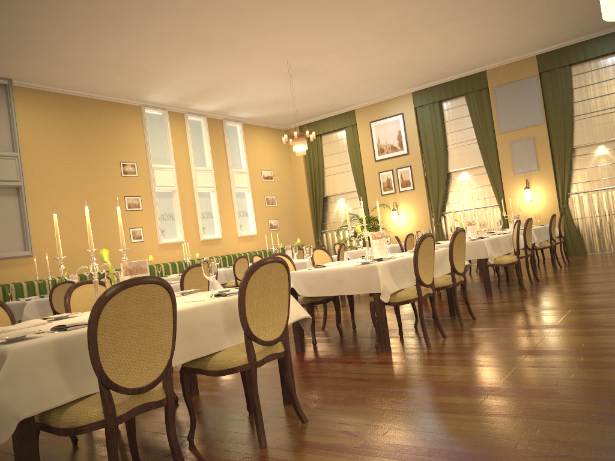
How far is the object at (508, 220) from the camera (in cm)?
1018.9
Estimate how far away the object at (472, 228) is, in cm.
795.9
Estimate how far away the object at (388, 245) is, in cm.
512.1
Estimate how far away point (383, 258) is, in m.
4.934
